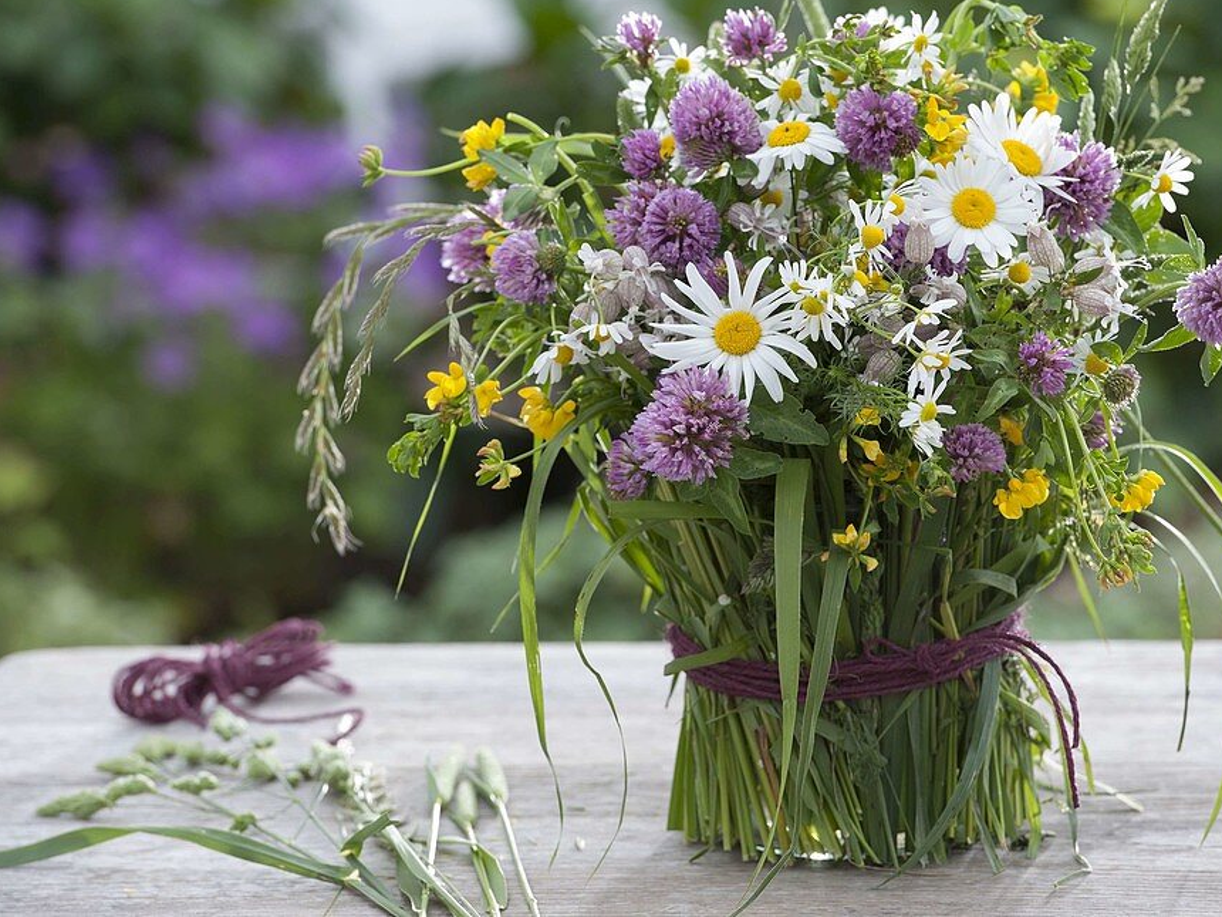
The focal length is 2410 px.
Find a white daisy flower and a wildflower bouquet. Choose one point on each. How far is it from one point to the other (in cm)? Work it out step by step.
White daisy flower: at (732, 330), depth ≈ 70.5 cm
Wildflower bouquet: at (833, 394), depth ≈ 71.3 cm
Offset in the image plane ≈ 3.5 cm
Depth offset = 71.3 - 70.5 = 0.8 cm
Total distance = √(offset in the image plane² + depth offset²) = √(3.5² + 0.8²) = 3.6 cm
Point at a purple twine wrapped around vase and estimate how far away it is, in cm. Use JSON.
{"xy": [901, 673], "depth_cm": 76.5}
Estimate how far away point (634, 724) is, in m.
0.95
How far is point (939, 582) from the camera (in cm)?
76.7
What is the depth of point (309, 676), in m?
1.00
